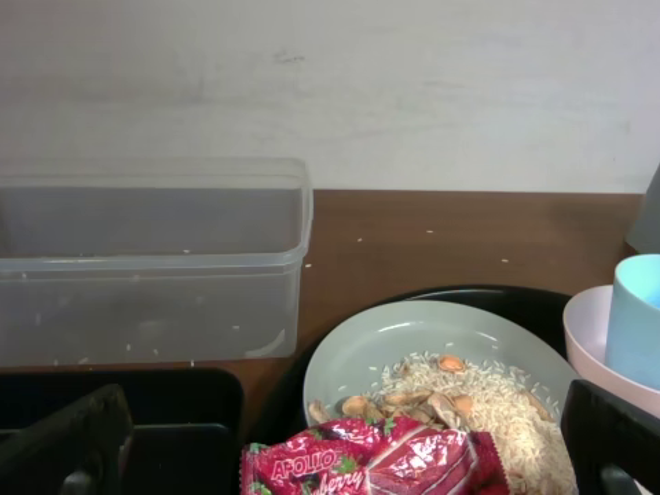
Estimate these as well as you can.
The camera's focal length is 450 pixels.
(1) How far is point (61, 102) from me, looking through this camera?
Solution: 57 centimeters from the camera.
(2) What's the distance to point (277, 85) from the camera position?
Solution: I'd estimate 56 centimeters.
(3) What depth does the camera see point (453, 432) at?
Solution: About 25 centimeters from the camera.
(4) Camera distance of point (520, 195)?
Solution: I'd say 62 centimeters.
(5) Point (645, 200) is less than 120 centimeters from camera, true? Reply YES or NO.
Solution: YES
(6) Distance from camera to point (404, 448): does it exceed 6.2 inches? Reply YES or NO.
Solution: YES
